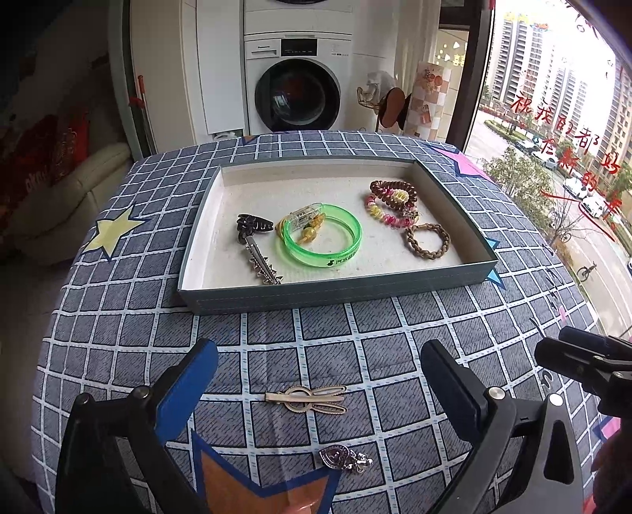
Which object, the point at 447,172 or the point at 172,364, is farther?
the point at 447,172

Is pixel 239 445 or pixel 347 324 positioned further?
pixel 347 324

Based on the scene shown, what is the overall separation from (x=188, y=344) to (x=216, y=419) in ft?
0.211

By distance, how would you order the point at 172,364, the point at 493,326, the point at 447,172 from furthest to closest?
1. the point at 447,172
2. the point at 493,326
3. the point at 172,364

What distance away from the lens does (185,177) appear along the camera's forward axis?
1.118ft

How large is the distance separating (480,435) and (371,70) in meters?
1.606

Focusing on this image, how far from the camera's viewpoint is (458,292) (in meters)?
0.212

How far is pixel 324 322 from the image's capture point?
0.190 meters

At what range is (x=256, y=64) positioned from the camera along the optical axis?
0.931 meters

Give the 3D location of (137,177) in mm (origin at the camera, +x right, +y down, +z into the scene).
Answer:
(-353, -181, 352)

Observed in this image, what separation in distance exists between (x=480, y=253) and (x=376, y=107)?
4.085 ft

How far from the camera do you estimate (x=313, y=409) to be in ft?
0.476

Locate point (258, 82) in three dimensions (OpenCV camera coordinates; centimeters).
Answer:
(-33.0, -102.4, 101.3)

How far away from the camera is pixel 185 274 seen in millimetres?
176

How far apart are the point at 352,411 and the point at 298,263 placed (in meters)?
0.135

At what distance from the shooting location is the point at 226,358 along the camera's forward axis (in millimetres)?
165

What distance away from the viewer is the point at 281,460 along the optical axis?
121 mm
